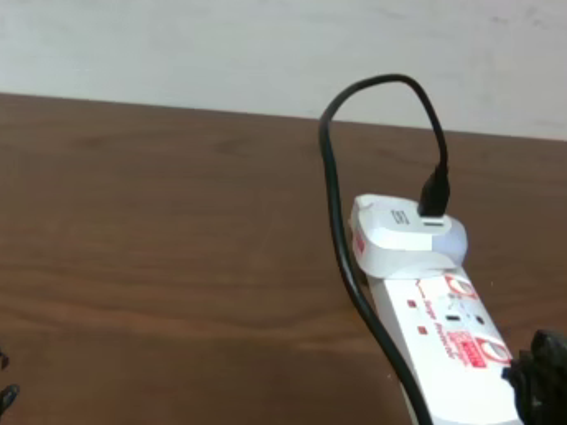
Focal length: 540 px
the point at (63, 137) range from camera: 518 millimetres
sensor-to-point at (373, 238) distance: 351 millimetres
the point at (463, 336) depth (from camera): 326 millimetres
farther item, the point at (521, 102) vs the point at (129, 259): The point at (521, 102)
